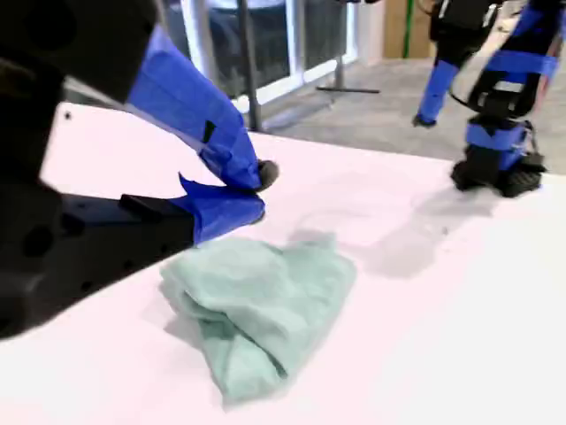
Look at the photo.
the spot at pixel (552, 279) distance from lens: 26.4 centimeters
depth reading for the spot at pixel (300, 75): 263.0 centimeters
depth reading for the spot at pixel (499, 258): 28.3 centimeters
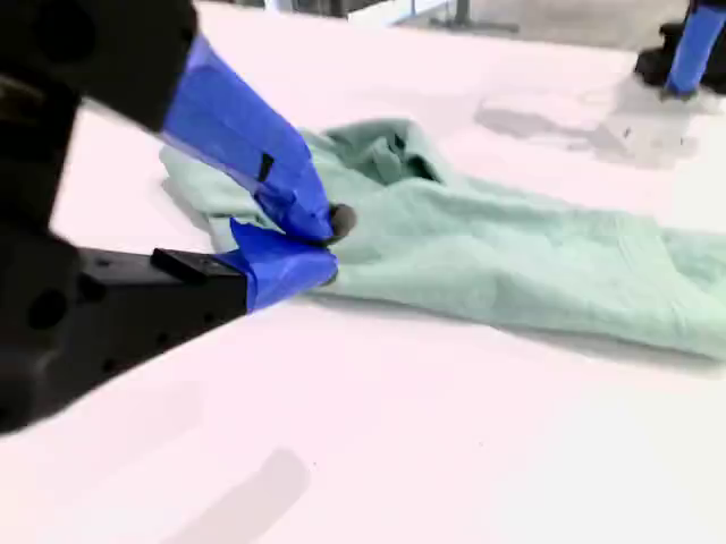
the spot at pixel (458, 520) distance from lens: 14.2 centimeters
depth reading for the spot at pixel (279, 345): 19.8 centimeters
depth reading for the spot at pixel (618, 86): 42.5 centimeters
